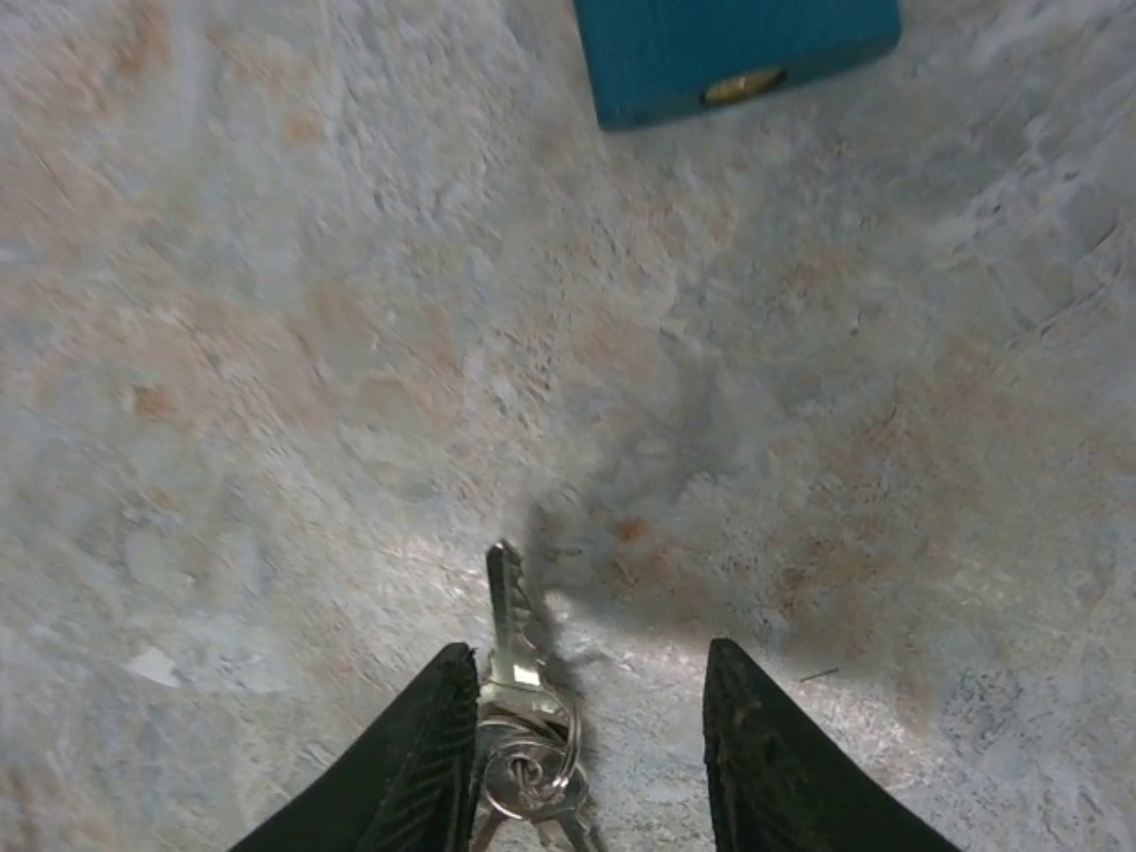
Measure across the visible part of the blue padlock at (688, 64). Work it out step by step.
Physical size ≈ 3.4 cm
Endpoints: (588, 64), (856, 64)
Size in pixels = 856 - 588 = 268 px
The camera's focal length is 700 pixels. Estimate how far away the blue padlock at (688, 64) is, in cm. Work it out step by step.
Distance from the camera = focal length · physical size / size in pixels = 700 · 3.4 / 268 = 8.9 cm
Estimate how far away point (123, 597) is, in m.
0.14
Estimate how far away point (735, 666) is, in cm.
8.2
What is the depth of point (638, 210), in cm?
10.1
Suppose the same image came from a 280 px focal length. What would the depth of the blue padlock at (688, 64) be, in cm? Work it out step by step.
Distance from the camera = focal length · physical size / size in pixels = 280 · 3.4 / 268 = 3.6 cm
